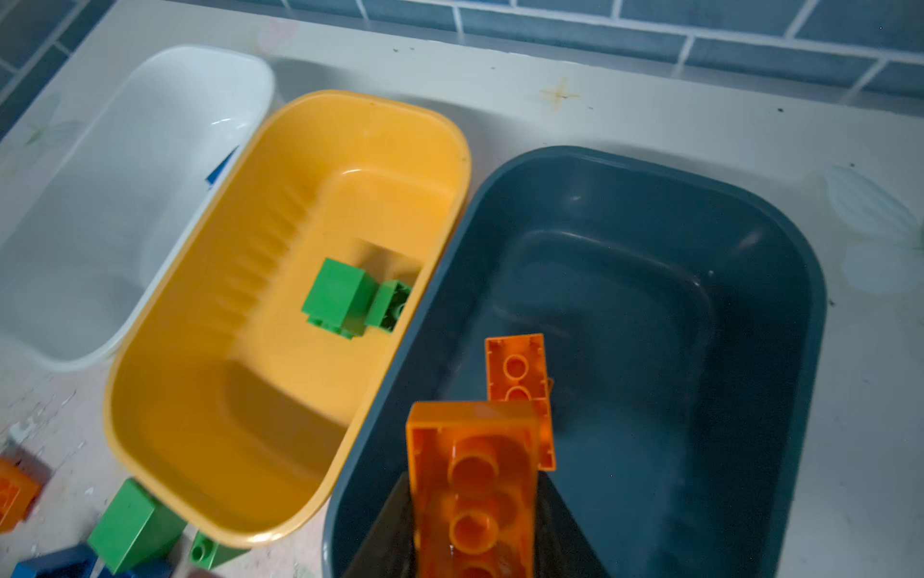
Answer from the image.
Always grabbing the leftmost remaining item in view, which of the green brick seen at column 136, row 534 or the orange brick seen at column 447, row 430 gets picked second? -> the orange brick
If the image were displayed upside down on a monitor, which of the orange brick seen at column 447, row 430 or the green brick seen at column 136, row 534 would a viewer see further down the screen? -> the orange brick
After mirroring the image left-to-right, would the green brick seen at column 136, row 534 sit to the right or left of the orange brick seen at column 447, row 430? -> right
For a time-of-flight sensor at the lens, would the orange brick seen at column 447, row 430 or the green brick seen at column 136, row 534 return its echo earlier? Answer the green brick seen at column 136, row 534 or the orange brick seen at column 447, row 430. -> the orange brick
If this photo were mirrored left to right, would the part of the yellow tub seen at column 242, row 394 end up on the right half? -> yes
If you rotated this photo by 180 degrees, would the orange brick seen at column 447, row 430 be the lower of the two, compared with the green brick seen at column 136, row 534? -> yes
